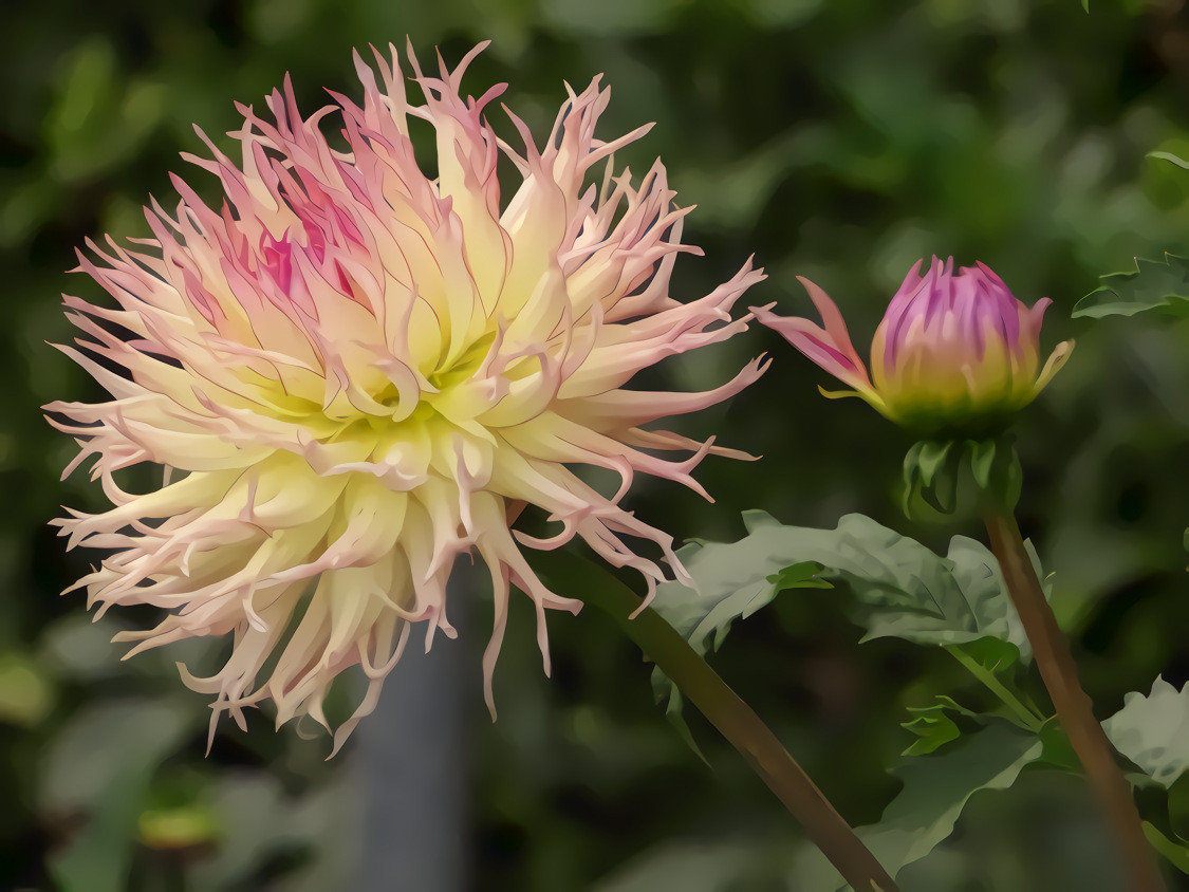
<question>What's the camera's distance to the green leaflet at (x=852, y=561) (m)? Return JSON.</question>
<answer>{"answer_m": 0.401}</answer>
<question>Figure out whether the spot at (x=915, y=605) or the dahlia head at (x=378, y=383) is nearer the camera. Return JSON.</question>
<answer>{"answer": "dahlia head at (x=378, y=383)"}</answer>
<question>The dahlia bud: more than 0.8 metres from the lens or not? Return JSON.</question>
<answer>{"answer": false}</answer>
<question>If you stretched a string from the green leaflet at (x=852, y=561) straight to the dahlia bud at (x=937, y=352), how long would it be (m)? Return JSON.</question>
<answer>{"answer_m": 0.082}</answer>
